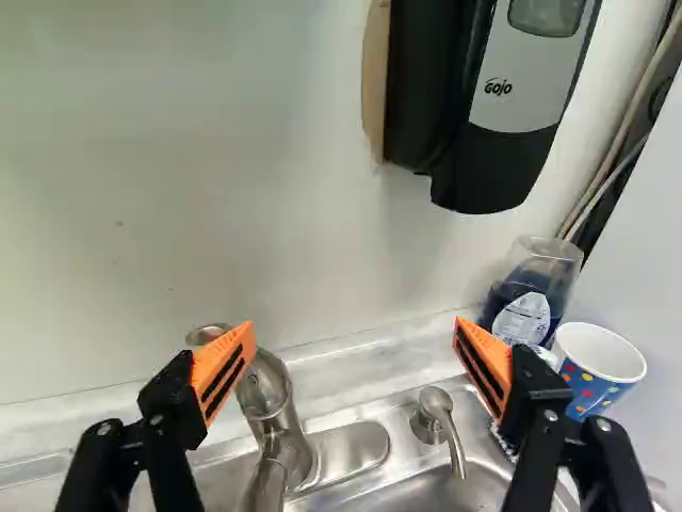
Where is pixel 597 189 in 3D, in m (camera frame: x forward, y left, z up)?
(0.327, -0.322, 0.102)

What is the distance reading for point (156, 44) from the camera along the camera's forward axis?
0.548 ft

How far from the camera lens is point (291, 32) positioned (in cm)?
18.4

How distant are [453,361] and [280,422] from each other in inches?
12.28

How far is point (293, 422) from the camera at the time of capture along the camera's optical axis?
24.7cm

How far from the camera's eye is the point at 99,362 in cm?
28.6

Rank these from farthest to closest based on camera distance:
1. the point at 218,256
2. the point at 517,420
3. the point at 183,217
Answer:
the point at 218,256 → the point at 183,217 → the point at 517,420

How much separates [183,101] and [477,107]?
8.23 inches

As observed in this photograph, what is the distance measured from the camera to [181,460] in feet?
0.293

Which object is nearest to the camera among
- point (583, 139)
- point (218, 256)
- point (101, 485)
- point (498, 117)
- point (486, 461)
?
point (101, 485)

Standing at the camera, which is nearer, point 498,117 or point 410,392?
point 498,117

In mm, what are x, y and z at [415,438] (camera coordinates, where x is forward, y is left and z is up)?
(343, -86, -233)

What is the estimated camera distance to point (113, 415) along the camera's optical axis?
0.295 meters

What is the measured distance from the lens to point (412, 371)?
1.367 feet

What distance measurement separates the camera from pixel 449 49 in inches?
6.13

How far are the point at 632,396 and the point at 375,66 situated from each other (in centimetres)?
46.3

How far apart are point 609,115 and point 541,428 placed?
38.2cm

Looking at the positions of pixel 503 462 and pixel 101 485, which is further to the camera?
pixel 503 462

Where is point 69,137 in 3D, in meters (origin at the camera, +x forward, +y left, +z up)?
(0.180, 0.207, 0.095)

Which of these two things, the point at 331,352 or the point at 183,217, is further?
the point at 331,352

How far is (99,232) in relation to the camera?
8.61 inches

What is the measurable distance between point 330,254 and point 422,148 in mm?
147

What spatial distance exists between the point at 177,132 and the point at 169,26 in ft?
0.220
